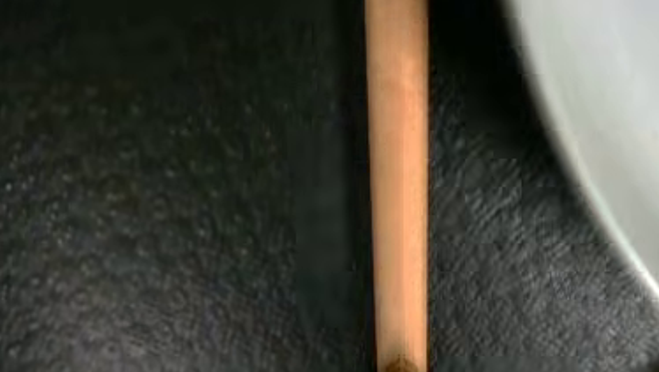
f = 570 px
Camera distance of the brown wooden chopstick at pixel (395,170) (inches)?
3.0
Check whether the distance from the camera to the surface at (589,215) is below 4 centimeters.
No
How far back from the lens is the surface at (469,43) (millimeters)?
75
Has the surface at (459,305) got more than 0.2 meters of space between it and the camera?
No
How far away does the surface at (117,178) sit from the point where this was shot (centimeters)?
8.6
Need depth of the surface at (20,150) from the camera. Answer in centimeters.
8.6
